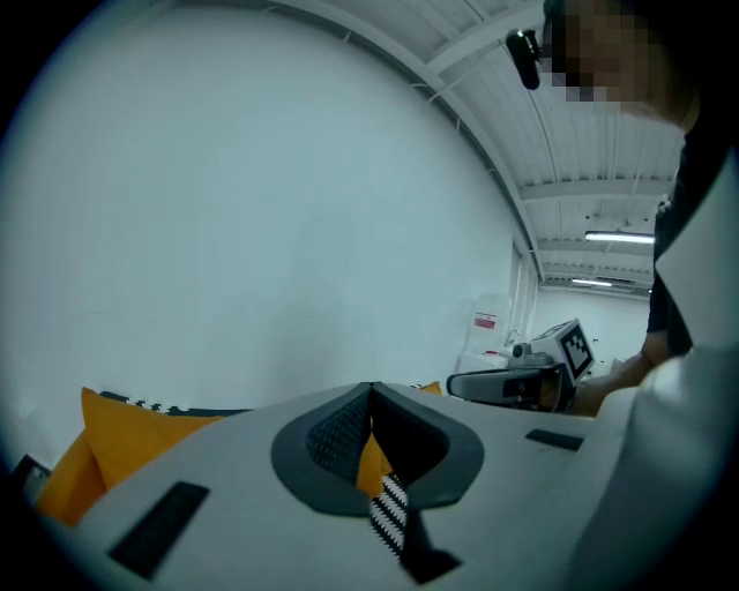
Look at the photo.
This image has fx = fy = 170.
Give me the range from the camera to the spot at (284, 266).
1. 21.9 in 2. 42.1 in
1

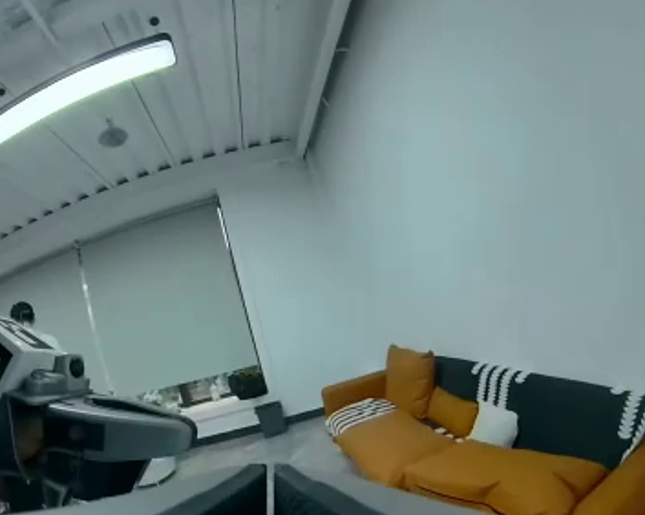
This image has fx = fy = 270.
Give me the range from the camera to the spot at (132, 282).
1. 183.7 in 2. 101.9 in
2

